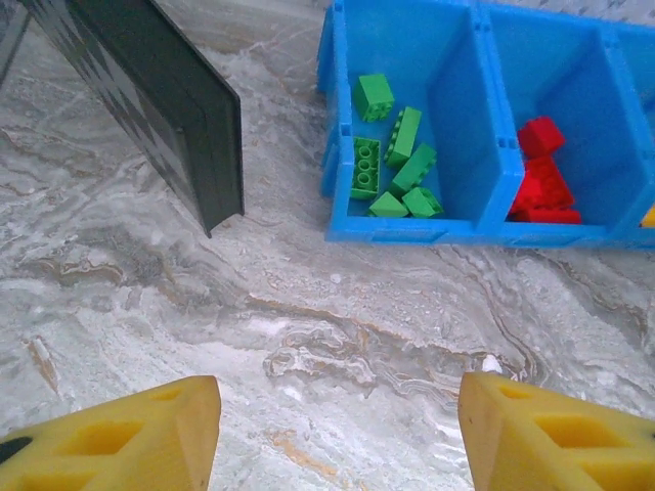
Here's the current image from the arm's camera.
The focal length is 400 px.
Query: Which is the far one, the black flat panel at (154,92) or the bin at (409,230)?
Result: the bin
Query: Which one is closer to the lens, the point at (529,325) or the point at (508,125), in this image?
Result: the point at (508,125)
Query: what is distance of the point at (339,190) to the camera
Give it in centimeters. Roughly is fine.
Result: 33 cm
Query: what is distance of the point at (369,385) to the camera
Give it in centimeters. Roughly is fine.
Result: 37 cm
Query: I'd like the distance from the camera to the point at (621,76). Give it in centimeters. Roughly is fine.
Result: 41 cm
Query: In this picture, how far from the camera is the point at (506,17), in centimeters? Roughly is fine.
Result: 41 cm
